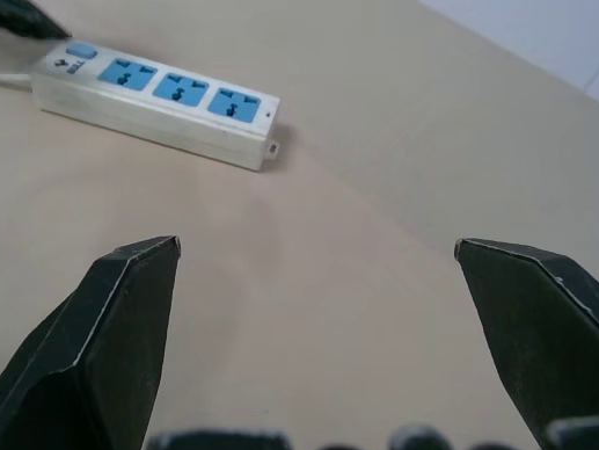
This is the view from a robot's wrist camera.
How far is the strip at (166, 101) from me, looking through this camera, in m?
0.316 meters
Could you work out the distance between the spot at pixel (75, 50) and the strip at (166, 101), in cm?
8.1 centimeters
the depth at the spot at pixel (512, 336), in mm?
84 millimeters
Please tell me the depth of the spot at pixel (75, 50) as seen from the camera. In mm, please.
322 millimeters
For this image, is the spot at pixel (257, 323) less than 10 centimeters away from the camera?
nope
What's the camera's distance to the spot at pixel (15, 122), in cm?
31.5 centimeters
